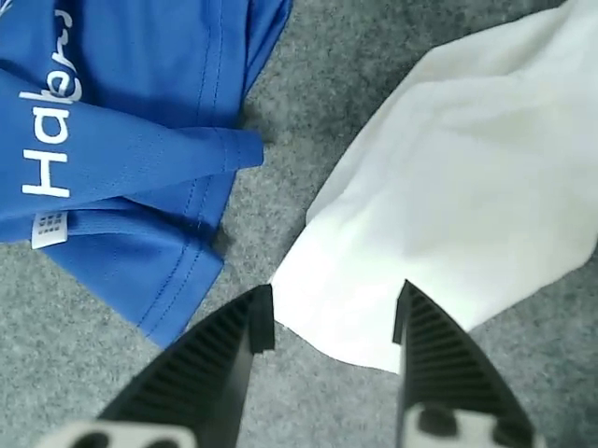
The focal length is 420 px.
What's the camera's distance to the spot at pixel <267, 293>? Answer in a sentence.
The spot at pixel <267, 293> sits about 12.4 cm away.
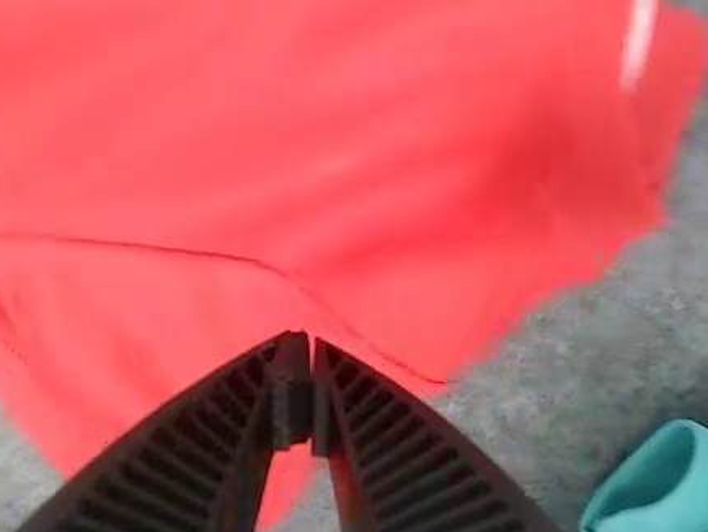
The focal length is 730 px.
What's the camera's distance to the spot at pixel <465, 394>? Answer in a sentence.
The spot at pixel <465, 394> sits about 22.9 cm away.
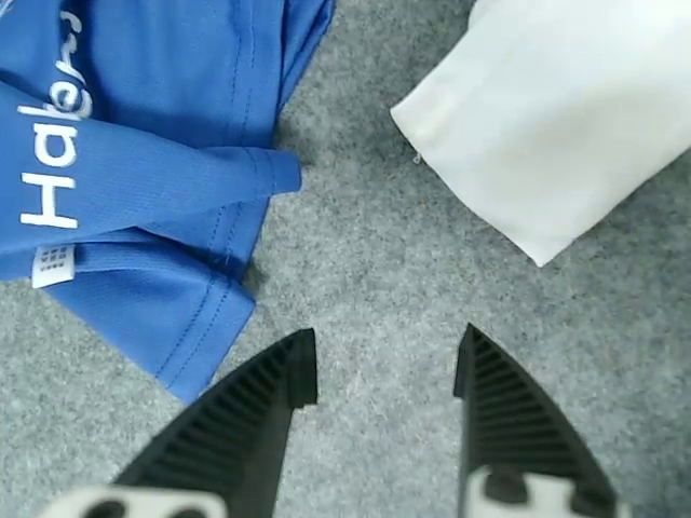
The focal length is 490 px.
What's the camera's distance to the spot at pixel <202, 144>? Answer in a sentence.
The spot at pixel <202, 144> sits about 17.7 cm away.
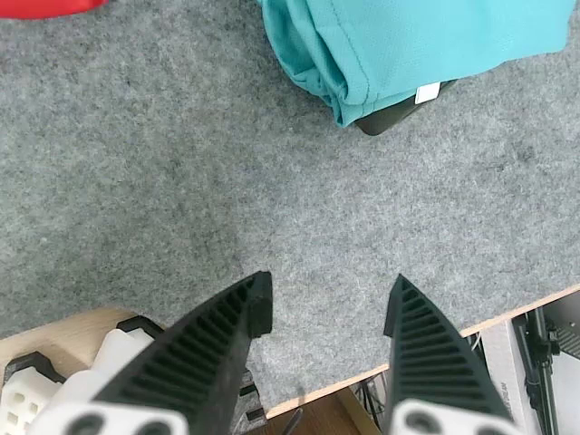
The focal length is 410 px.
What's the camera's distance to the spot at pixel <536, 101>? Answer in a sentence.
The spot at pixel <536, 101> sits about 26.3 cm away.
